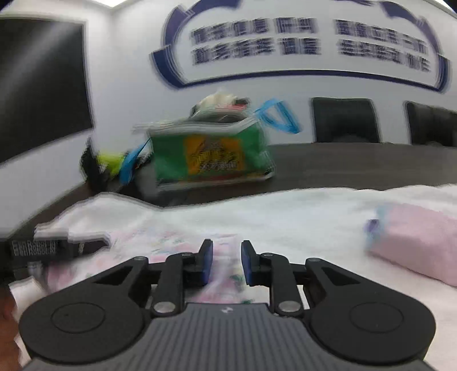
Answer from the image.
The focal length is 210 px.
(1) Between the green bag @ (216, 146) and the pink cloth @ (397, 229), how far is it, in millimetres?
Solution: Estimated: 351 mm.
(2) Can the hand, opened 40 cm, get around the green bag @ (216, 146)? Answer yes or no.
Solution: Yes.
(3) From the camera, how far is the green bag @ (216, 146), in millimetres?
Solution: Somewhere near 423 mm.
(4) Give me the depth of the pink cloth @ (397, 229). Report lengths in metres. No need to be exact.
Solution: Roughly 0.17 m.
